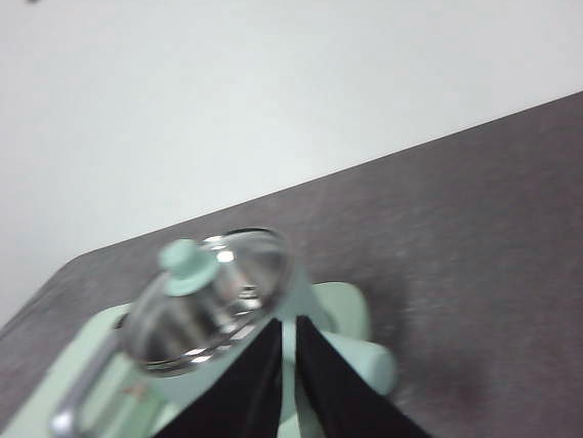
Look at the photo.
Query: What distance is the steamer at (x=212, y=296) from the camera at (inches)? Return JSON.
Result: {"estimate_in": 16}
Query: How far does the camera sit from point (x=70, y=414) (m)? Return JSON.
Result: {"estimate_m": 0.36}
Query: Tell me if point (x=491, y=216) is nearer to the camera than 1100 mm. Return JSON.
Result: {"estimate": true}
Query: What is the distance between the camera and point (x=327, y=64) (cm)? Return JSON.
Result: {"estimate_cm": 72}
